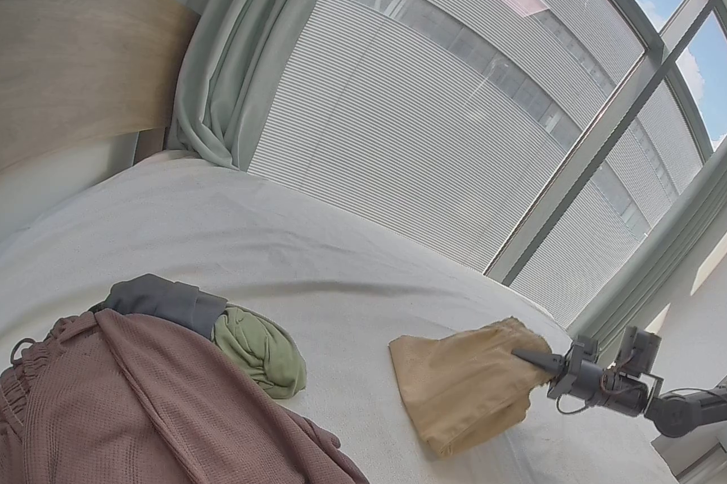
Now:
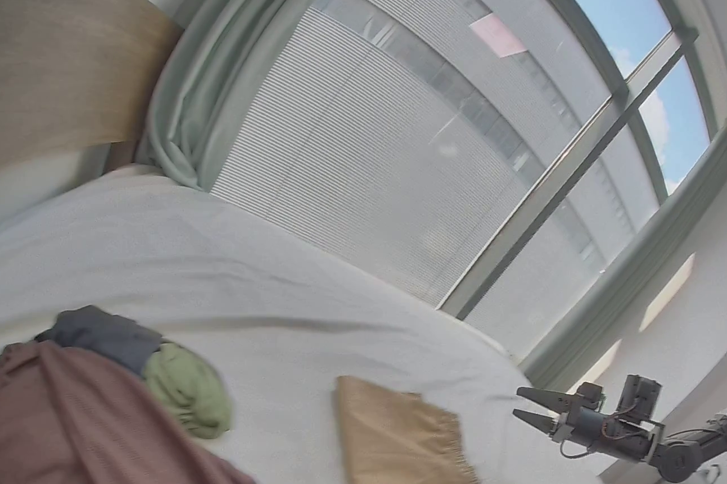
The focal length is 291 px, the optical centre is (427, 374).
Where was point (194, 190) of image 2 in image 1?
[230, 169]
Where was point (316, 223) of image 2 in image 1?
[355, 195]
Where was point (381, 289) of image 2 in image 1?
[426, 257]
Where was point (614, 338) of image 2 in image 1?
[664, 302]
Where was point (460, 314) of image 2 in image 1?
[506, 280]
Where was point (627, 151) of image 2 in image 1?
[665, 108]
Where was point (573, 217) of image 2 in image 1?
[612, 178]
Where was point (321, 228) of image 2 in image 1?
[360, 200]
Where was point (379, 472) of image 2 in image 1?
[450, 426]
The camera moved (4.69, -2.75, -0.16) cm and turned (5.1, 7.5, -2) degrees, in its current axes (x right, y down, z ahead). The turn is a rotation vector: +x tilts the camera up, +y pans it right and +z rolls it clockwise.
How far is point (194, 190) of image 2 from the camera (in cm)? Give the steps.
In image 1: (230, 169)
Lens distortion: too large to triangulate
Estimated depth: about 71.1 cm
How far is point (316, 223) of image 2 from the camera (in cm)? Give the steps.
In image 1: (355, 195)
Lens distortion: too large to triangulate
Estimated depth: about 109.6 cm
